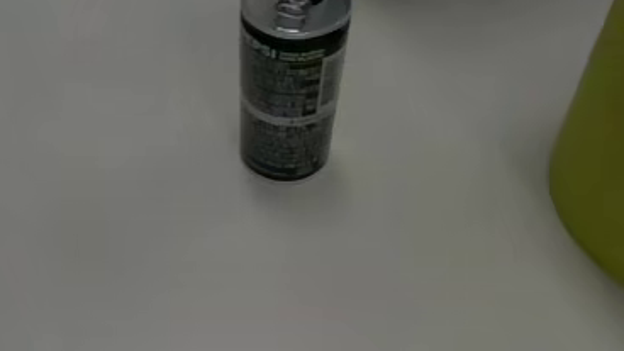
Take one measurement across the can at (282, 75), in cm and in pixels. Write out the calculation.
Physical size ≈ 4.7 cm
Edges: (241, 75), (339, 75)
Size in the image = 339 − 241 = 98 px
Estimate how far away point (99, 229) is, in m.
0.34
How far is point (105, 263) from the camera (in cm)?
33.3
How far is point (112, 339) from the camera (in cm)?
30.9
